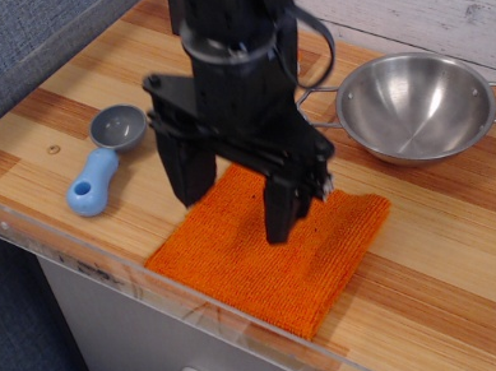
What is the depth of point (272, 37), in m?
0.324
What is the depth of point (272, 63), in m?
0.343
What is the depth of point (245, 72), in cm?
32.4
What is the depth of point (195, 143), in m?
0.383
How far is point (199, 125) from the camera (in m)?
0.379
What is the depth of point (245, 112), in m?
0.340
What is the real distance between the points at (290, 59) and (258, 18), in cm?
4.4
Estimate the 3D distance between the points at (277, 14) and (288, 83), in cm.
5.6
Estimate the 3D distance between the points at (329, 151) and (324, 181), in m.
0.018
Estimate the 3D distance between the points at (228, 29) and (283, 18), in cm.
3.5
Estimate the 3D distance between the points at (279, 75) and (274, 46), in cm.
1.9
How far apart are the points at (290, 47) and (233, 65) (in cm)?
4.5
